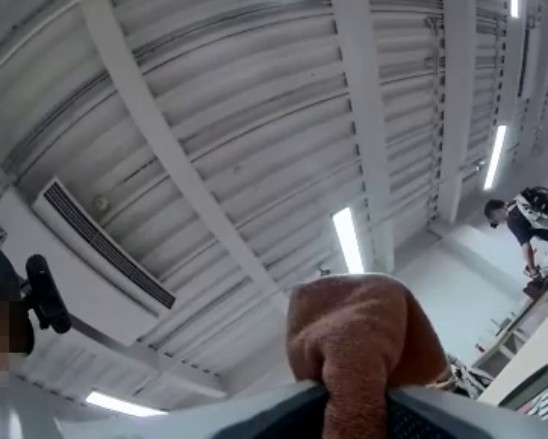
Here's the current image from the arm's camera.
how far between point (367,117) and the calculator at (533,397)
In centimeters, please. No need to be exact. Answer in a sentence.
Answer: Point (367,117) and the calculator at (533,397) sit about 251 cm from each other.
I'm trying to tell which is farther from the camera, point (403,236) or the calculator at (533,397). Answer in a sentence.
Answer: Comparing the calculator at (533,397) and point (403,236), the more distant object is point (403,236).
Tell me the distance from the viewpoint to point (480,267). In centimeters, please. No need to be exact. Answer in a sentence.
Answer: The distance between the lens and point (480,267) is 268 cm.
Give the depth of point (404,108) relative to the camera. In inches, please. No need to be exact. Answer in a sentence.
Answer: The distance from the camera to point (404,108) is 95 in.
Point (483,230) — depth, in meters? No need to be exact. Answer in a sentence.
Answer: In camera coordinates, point (483,230) has a depth of 2.96 m.
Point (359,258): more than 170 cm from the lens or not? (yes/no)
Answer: yes
